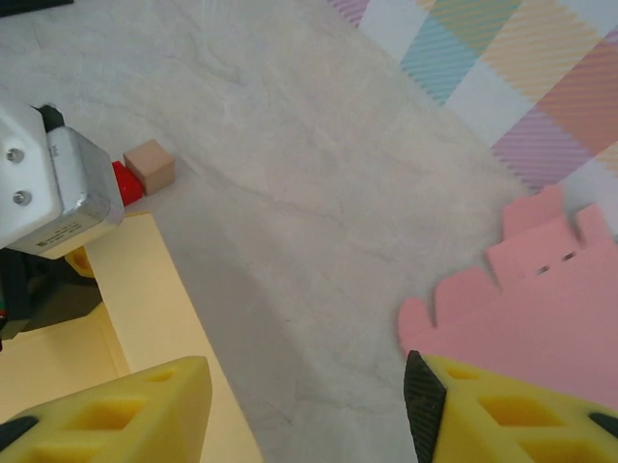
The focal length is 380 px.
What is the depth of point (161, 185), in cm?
33.8
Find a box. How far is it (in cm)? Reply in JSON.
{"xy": [144, 281], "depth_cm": 19.3}
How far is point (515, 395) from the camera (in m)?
0.069
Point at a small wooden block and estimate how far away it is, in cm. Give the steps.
Pixel: (151, 164)
Opposite edges: (140, 144), (163, 187)
Size in pixels = sqrt((163 - 140)**2 + (187 - 144)**2) = 49 px
Actual size ~ 4.0 cm
Distance from the camera = focal length * actual size / size in pixels = 380 * 4.0 / 49 = 31.0 cm
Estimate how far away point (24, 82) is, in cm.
35.5
